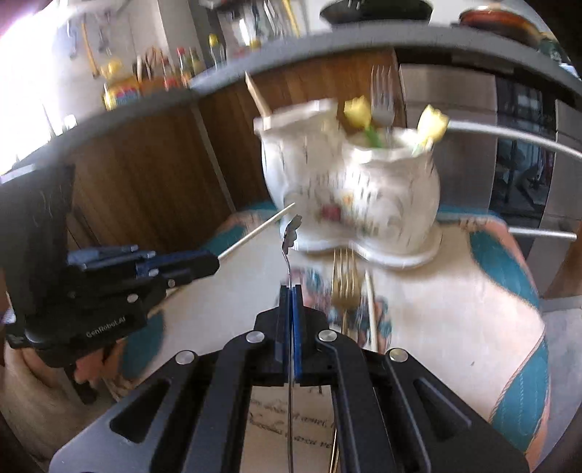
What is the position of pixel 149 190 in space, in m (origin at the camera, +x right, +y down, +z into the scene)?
(-0.286, -0.100, 0.390)

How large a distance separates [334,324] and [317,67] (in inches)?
16.48

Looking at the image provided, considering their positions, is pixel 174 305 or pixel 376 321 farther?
pixel 174 305

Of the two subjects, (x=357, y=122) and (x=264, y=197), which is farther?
(x=264, y=197)

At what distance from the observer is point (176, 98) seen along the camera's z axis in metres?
0.383

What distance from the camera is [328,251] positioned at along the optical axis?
24.8cm

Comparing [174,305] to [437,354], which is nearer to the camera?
[437,354]

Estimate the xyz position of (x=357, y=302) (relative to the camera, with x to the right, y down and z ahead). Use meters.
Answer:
(0.061, 0.056, 0.186)

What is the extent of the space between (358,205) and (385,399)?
145 millimetres

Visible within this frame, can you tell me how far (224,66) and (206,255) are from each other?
427mm

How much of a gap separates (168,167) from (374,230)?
44.7cm

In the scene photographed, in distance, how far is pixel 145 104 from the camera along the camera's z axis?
31.7 cm

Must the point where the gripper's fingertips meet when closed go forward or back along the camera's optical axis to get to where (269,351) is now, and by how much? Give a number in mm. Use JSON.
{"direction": "back", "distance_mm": 54}

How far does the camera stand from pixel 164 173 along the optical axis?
0.420 metres

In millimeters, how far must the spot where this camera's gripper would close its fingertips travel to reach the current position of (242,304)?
105

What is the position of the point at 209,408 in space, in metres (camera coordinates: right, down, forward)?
(-0.021, 0.045, 0.044)

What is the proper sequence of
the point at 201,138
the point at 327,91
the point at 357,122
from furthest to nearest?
the point at 201,138 > the point at 327,91 > the point at 357,122

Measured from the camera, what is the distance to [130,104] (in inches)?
11.33

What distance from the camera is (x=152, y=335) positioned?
201 mm

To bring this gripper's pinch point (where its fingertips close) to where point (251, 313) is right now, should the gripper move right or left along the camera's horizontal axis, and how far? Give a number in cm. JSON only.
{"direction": "left", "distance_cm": 3.7}

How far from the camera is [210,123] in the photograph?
48.6cm

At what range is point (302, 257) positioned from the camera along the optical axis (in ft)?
0.832

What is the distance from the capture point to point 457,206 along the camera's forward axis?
378 millimetres

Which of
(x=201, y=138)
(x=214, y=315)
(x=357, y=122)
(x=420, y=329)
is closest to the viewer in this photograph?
(x=420, y=329)

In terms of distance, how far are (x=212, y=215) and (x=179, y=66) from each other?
628 millimetres

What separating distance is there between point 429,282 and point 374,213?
0.287ft

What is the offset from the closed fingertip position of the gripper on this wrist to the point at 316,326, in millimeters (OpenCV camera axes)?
(11, 0, -41)
